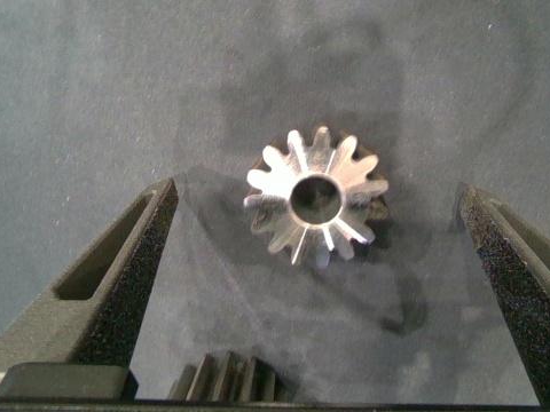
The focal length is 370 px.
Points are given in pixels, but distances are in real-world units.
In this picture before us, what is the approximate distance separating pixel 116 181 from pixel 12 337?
0.263ft

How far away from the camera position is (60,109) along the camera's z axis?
0.447 ft

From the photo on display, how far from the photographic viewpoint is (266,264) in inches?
5.76

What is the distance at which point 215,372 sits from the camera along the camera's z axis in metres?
0.153

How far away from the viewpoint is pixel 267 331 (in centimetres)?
15.4

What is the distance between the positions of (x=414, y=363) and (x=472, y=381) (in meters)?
0.027

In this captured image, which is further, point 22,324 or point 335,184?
point 335,184

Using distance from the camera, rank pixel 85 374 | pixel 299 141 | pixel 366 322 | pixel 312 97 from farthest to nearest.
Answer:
pixel 366 322 → pixel 312 97 → pixel 299 141 → pixel 85 374

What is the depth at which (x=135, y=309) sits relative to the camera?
0.093 metres

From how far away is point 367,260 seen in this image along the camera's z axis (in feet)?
0.467

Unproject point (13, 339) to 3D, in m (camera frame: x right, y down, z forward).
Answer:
(-0.048, 0.024, 0.069)

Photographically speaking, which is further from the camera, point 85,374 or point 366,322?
point 366,322

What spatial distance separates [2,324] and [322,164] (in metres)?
0.156

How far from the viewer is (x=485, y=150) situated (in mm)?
128

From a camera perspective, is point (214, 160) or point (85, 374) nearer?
point (85, 374)

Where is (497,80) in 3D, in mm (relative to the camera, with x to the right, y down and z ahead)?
(75, -42, 122)

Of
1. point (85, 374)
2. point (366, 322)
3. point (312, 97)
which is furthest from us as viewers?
point (366, 322)

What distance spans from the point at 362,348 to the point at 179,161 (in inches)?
4.14

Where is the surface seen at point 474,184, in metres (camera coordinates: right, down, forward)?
(0.073, -0.008, 0.131)

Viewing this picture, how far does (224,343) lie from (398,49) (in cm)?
13.2

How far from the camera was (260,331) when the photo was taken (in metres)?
0.155

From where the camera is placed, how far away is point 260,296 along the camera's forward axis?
0.150m

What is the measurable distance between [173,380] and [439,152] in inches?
5.71
